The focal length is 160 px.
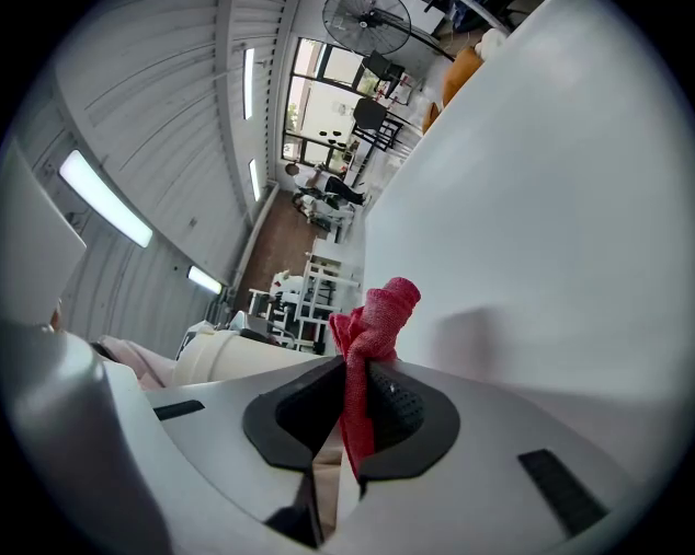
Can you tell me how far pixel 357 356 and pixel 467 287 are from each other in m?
0.101

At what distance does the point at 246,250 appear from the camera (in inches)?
164.72

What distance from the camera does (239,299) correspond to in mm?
4046

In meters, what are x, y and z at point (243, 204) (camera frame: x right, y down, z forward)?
(-2.683, -1.883, 3.701)

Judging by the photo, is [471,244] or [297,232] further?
[297,232]

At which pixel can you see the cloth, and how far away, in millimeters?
[374,323], 102 millimeters

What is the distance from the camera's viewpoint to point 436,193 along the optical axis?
0.555 feet

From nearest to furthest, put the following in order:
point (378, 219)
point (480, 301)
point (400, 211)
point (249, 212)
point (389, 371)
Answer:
point (389, 371), point (480, 301), point (400, 211), point (378, 219), point (249, 212)

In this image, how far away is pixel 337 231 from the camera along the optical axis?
4.251 meters

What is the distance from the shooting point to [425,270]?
16.8cm

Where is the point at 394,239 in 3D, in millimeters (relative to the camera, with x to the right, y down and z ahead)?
(73, -61, 251)

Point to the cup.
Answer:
[234, 354]

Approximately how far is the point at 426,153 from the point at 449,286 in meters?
0.202

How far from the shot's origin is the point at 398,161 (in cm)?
215.3

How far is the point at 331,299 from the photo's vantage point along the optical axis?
3.793m

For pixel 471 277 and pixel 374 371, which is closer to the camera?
pixel 374 371

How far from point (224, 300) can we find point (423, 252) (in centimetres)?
468.3

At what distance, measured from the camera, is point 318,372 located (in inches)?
3.14

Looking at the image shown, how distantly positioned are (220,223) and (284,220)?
6.413 feet
